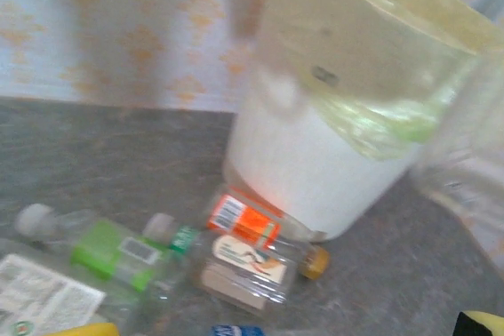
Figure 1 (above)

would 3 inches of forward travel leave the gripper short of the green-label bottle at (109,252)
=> yes
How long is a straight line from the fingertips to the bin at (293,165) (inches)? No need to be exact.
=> 12 inches in a straight line.
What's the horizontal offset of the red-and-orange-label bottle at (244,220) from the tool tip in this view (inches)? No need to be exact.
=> Estimate: 2 inches left.
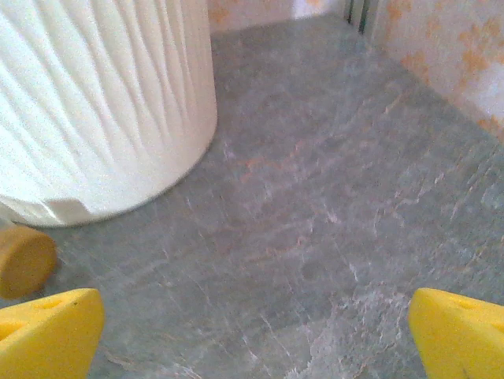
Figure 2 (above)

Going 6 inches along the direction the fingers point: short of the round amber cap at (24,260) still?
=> no
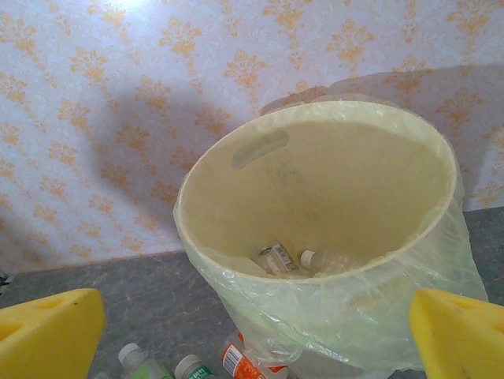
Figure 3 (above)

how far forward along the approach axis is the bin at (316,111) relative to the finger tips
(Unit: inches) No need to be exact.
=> 13 inches more.
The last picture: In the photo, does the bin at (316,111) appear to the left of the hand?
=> no
